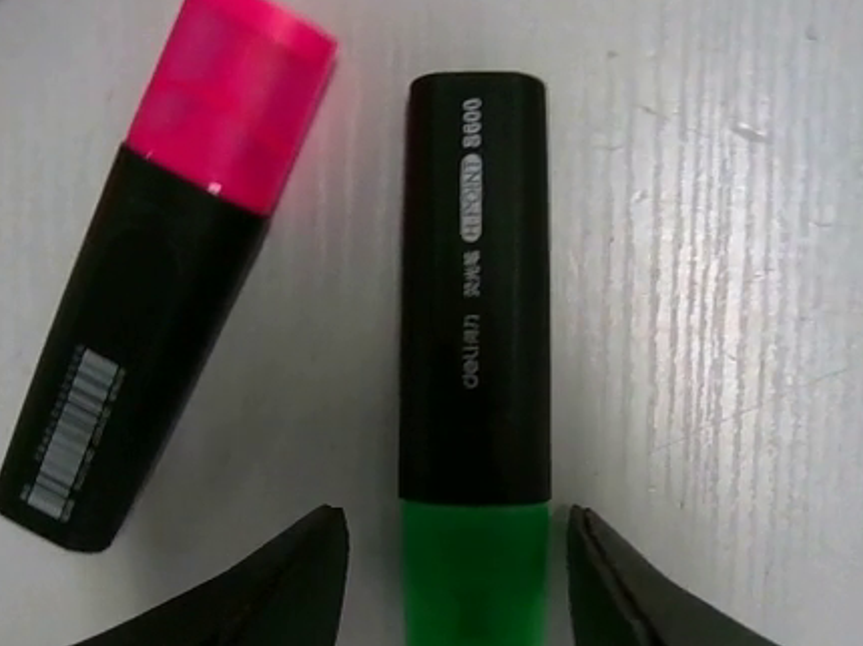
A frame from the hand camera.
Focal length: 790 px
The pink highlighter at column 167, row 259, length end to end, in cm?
Probably 10.3 centimetres.
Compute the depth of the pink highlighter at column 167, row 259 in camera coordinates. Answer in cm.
That's 13.3 centimetres.
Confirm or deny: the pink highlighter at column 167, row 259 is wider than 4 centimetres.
Nope.
